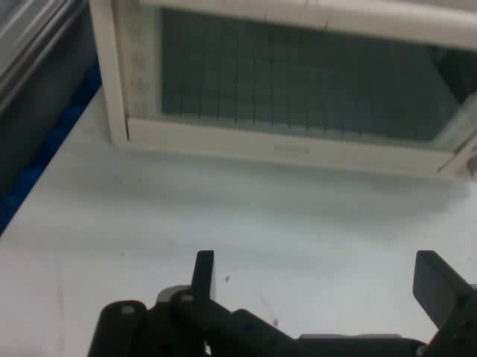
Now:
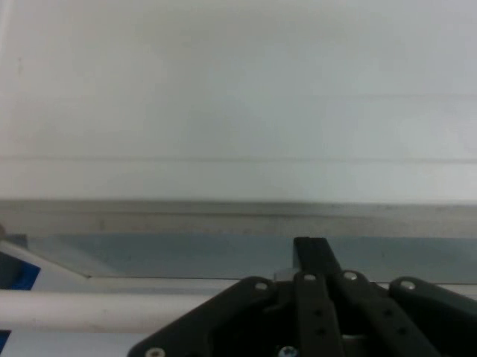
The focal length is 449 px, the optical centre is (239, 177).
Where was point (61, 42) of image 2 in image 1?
out of view
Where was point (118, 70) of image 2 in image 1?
out of view
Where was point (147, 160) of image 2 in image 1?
out of view
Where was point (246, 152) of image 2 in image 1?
out of view
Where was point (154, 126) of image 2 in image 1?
out of view
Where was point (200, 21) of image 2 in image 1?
out of view
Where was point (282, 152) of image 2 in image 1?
out of view
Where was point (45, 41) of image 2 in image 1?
out of view
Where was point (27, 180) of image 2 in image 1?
out of view
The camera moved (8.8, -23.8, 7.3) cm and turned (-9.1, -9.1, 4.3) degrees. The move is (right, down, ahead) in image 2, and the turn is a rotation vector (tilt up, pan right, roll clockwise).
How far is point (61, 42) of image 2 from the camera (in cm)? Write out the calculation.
Same point in image 1: out of view, so can't triangulate
Depth ~ 24.1 cm
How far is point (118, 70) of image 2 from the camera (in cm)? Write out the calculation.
Same point in image 1: out of view, so can't triangulate
Depth ~ 23.6 cm
